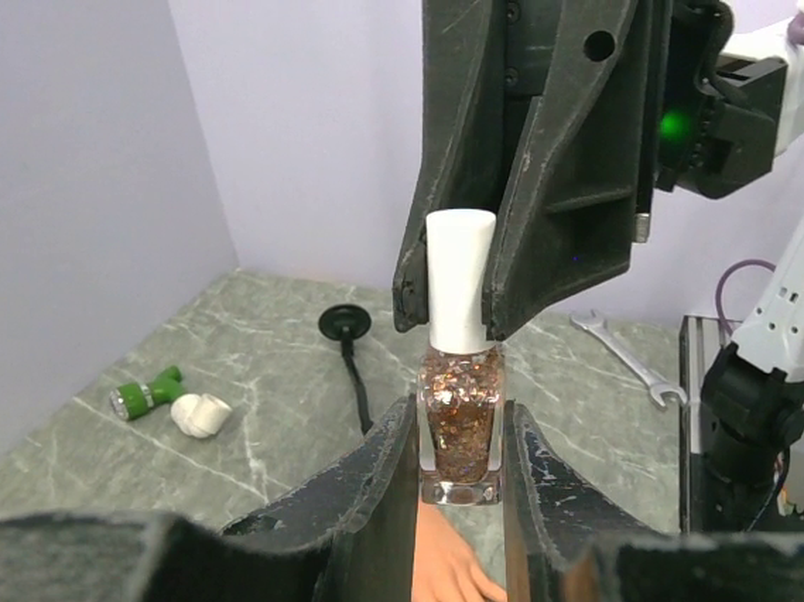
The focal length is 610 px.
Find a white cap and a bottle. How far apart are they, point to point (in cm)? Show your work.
White cap: pixel (457, 226), depth ≈ 12.9 cm
Bottle: pixel (461, 375), depth ≈ 13.7 cm
Difference in the image plane ≈ 3.2 cm
Depth difference = 13.7 - 12.9 = 0.8 cm
Total distance = √(difference in the image plane² + depth difference²) = √(3.2² + 0.8²) = 3.3 cm
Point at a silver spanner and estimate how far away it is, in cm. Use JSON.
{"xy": [587, 321], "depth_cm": 85.1}
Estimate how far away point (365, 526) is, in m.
0.08
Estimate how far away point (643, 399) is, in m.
0.73
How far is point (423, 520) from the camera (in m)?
0.54
